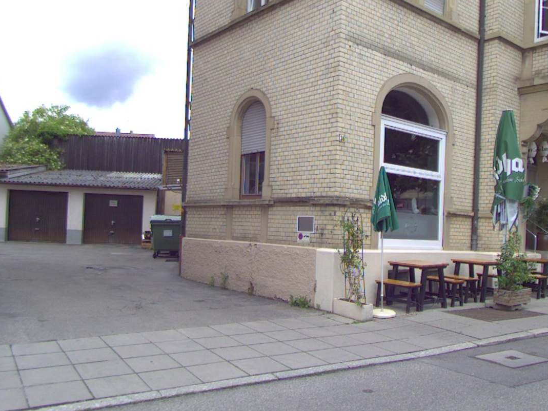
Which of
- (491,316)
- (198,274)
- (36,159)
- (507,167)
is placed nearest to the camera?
(491,316)

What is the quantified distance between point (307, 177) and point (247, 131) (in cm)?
231

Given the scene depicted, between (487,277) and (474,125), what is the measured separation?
3.22 meters

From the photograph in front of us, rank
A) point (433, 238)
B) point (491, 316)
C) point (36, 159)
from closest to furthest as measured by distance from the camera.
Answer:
point (491, 316) → point (433, 238) → point (36, 159)

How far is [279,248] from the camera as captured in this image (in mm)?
9399

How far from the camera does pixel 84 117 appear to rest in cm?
3022

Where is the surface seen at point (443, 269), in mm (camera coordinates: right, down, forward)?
(3484, 1272, 10494)

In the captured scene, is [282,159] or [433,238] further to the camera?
[433,238]

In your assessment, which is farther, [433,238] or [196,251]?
[196,251]

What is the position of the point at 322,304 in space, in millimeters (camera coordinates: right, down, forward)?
(811, 1588, 8466)

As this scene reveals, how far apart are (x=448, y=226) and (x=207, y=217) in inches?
209

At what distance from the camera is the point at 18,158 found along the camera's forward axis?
26.1m

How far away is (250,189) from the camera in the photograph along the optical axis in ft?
36.8

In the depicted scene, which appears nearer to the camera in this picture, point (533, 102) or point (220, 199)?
point (220, 199)

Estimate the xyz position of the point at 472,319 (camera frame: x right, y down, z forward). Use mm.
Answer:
(2998, 1655, 7703)

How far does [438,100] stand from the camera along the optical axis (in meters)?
10.6

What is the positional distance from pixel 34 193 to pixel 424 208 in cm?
1720

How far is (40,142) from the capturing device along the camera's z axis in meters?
26.9

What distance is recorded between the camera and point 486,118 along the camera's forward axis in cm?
1134

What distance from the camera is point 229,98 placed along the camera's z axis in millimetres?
11075

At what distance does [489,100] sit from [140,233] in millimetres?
14461

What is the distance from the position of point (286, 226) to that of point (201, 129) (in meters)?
3.75

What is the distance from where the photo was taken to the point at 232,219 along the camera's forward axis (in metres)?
10.7
